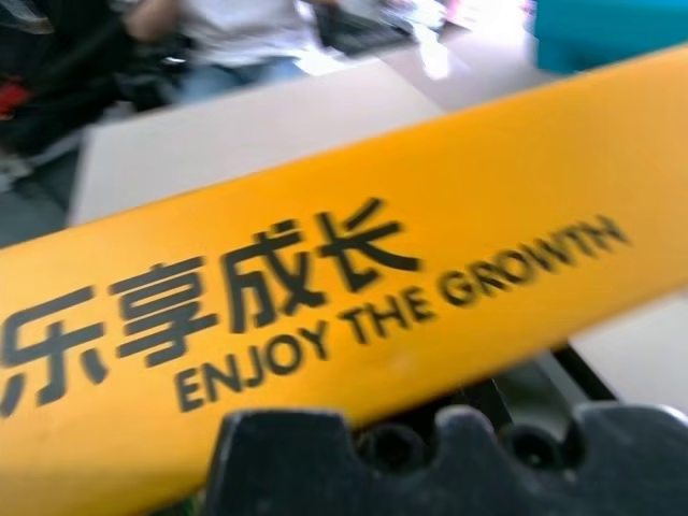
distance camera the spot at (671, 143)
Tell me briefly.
The distance between the lens and the spot at (671, 143) is 9.9 centimetres.
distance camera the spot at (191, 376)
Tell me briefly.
The distance between the lens and the spot at (191, 376) is 8.3 centimetres.
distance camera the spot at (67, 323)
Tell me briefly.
The distance between the lens and the spot at (67, 323) is 8.6 centimetres.
